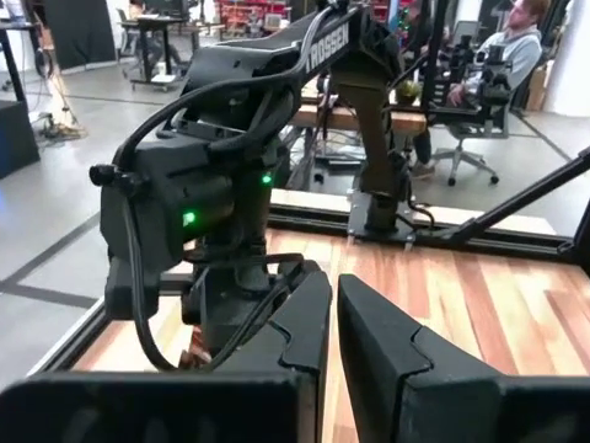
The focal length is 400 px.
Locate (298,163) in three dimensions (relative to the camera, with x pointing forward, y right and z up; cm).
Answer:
(269.3, 2.2, 39.3)

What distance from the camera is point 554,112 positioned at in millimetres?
4947

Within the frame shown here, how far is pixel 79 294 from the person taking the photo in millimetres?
1930

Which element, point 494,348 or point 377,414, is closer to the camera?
point 377,414

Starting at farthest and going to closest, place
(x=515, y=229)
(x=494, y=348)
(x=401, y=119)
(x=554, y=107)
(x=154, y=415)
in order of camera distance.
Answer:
1. (x=554, y=107)
2. (x=401, y=119)
3. (x=515, y=229)
4. (x=494, y=348)
5. (x=154, y=415)

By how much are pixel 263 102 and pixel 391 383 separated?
0.22 metres

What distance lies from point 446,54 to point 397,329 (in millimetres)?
2541

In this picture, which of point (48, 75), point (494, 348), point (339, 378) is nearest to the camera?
point (339, 378)

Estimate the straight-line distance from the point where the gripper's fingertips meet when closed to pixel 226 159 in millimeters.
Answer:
173

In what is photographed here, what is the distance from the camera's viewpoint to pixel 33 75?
4319 millimetres

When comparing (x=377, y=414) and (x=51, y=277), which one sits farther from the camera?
(x=51, y=277)

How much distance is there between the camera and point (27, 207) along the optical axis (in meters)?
2.72

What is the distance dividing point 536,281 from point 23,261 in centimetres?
241.2

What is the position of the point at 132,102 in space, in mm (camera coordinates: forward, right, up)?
(5072, -2057, 1500)

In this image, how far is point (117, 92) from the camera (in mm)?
5254

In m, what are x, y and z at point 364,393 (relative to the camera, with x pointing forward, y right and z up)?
(0.080, 0.014, -0.035)

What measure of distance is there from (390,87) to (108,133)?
4275 millimetres

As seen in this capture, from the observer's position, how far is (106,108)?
4917 mm

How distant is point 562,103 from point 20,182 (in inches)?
222.66

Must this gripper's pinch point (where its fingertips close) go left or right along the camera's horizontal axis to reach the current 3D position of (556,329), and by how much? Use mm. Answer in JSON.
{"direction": "right", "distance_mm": 362}

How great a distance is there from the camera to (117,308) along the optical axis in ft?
0.96

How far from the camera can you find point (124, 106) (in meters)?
5.05

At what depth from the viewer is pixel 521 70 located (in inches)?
91.75

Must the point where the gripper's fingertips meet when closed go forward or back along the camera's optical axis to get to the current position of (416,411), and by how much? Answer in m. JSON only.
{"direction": "back", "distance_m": 0.053}

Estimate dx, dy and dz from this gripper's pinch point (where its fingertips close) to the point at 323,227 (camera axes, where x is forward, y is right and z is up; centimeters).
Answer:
(66.7, 4.4, 0.9)

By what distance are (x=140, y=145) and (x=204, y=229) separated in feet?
0.20

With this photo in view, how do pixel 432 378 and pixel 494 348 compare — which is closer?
pixel 432 378
